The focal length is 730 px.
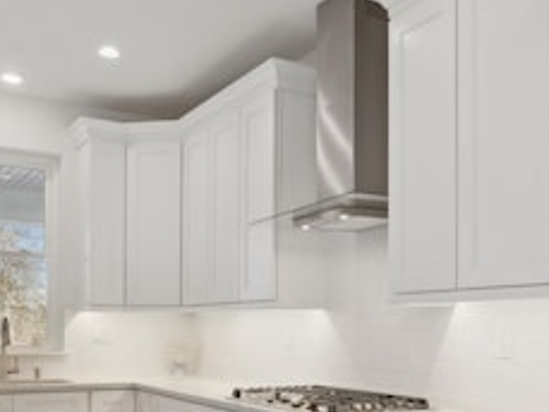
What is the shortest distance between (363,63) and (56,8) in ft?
5.19

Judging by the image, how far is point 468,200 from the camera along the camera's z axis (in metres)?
2.47

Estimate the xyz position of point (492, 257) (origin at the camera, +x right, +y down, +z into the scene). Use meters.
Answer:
(0.72, 0.17, 2.33)

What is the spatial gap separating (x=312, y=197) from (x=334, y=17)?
0.91 m

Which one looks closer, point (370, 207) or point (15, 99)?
point (370, 207)

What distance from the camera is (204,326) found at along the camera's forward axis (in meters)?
5.36

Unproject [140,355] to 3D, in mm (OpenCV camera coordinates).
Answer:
(-970, 1108, 5312)

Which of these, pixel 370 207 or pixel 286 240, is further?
pixel 286 240

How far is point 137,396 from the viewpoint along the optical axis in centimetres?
465

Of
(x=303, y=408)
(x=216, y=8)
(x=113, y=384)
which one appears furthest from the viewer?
(x=113, y=384)

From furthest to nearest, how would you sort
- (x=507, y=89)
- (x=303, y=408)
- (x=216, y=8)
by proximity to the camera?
(x=216, y=8), (x=303, y=408), (x=507, y=89)

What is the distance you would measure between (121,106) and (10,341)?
1807 mm

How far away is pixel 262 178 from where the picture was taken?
3.93 metres

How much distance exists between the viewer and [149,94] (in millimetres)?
5159

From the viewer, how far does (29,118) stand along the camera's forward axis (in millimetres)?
5271

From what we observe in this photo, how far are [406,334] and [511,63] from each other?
4.58 feet

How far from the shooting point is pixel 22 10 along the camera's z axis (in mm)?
3880

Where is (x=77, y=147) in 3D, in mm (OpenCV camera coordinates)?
(-1315, -367, 5182)

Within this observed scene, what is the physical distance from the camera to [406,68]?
2871 mm

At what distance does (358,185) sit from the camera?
312 cm

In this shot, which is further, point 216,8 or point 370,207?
point 216,8

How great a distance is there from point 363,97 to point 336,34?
350 mm

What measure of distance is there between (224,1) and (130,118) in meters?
2.12
